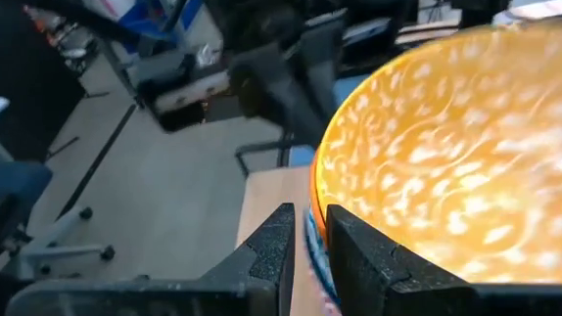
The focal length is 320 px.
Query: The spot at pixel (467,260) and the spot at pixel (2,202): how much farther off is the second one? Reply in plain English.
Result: From the viewpoint, the spot at pixel (2,202) is farther than the spot at pixel (467,260) by approximately 76.5 cm.
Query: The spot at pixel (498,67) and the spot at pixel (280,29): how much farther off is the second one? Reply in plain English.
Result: From the viewpoint, the spot at pixel (280,29) is farther than the spot at pixel (498,67) by approximately 4.6 cm.
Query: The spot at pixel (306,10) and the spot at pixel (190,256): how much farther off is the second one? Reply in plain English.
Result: From the viewpoint, the spot at pixel (190,256) is farther than the spot at pixel (306,10) by approximately 119.0 cm.
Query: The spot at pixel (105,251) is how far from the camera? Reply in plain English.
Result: The estimated depth of the spot at pixel (105,251) from the camera is 151.9 cm.
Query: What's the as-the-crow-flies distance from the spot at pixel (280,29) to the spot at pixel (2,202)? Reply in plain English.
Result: The distance from the spot at pixel (280,29) to the spot at pixel (2,202) is 108.1 cm.
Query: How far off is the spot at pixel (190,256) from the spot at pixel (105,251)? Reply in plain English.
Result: The real-world distance between the spot at pixel (105,251) and the spot at pixel (190,256) is approximately 46.6 cm.
